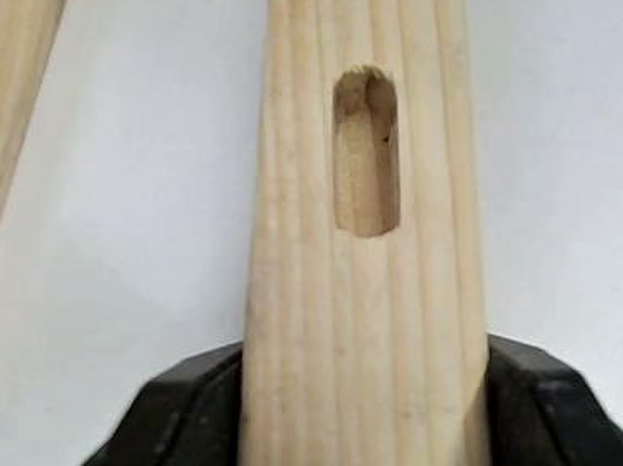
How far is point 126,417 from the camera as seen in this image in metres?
0.066

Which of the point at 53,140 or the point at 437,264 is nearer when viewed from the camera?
the point at 437,264

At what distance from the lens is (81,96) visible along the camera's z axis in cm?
14.3

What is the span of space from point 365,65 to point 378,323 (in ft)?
0.164

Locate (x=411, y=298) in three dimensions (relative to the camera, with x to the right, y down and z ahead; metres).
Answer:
(0.016, 0.011, 0.079)

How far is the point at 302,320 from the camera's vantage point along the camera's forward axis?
8.0 cm

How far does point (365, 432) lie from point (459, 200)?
0.043 metres

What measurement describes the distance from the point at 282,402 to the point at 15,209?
9.3 cm

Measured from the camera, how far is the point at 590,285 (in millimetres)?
103

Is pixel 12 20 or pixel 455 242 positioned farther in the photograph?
pixel 12 20

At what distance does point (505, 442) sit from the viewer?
0.223 ft

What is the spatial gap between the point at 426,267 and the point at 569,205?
51 millimetres

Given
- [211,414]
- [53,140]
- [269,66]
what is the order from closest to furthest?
[211,414]
[269,66]
[53,140]

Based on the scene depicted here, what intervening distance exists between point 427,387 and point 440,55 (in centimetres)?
6.3

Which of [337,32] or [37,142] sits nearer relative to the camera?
[337,32]

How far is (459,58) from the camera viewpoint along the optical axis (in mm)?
98

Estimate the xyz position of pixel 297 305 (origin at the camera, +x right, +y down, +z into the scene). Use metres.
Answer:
(-0.002, 0.012, 0.081)

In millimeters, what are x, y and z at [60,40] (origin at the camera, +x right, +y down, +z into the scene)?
(-66, -50, 151)

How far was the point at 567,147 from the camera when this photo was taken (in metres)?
0.115

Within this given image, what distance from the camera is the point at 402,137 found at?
9.2 centimetres

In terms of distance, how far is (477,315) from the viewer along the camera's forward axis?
7.9 centimetres

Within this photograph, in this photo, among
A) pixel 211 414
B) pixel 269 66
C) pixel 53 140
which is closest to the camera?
pixel 211 414

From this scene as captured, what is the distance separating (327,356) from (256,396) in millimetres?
12
